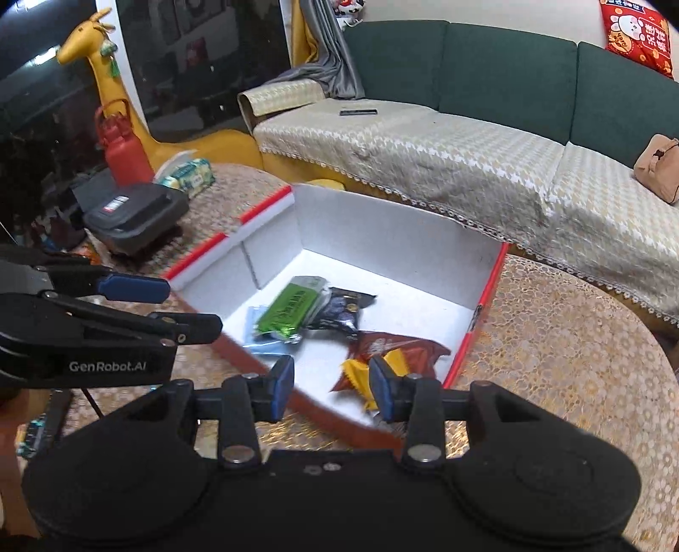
point (538, 240) distance to camera	0.738 m
point (463, 353) camera range	0.193 m
point (208, 435) range from camera	0.269 m
